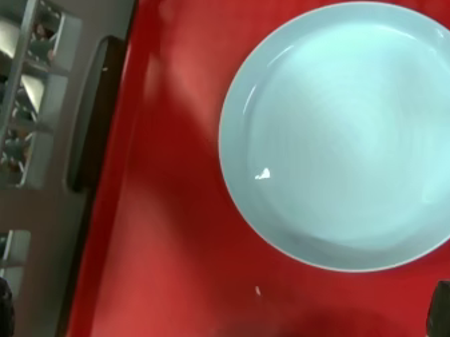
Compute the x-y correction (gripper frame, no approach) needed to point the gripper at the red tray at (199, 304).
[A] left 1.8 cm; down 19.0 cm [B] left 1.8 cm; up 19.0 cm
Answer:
A
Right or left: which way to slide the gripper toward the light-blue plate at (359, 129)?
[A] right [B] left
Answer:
A
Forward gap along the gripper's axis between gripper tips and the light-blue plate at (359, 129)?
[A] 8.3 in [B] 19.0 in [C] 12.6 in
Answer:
A
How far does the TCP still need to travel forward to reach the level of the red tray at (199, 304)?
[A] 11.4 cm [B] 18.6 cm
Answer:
B
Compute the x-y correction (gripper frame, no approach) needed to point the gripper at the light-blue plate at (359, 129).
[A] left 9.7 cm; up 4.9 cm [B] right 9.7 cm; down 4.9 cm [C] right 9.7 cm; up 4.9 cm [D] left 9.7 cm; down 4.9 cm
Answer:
B
